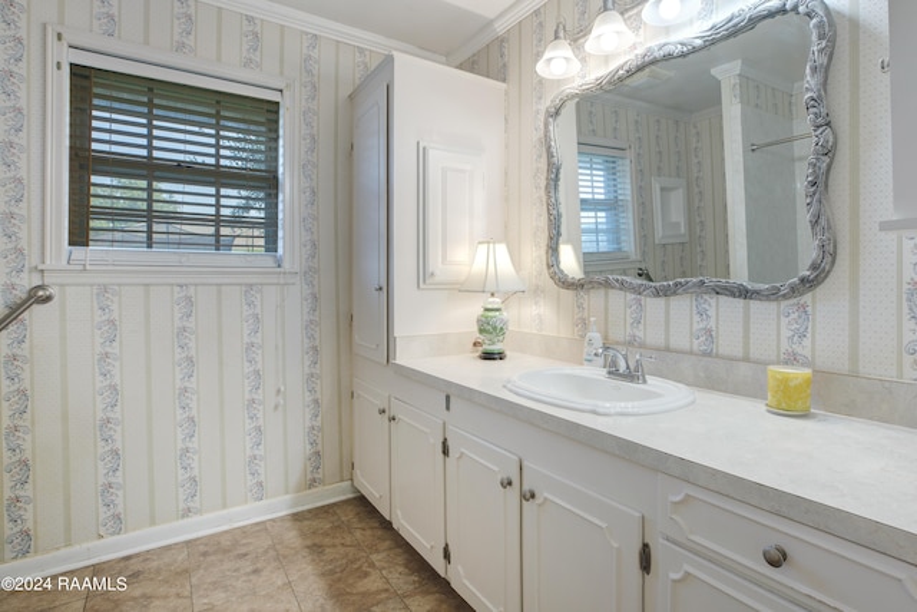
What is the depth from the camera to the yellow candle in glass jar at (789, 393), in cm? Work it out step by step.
Opposite edges: (789, 366), (789, 415)
Actual size across the view ≈ 12.0 cm
Size in pixels = 415 - 366 = 49 px
Focal length ≈ 480 px
Distance from the camera = focal length × actual size / size in pixels = 480 × 12.0 / 49 = 117.6 cm
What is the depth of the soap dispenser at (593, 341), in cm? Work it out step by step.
Opposite edges: (595, 317), (592, 366)
Actual size across the view ≈ 17.9 cm
Size in pixels = √((595 - 592)² + (366 - 317)²) = 49 px
Distance from the camera = focal length × actual size / size in pixels = 480 × 17.9 / 49 = 175.3 cm
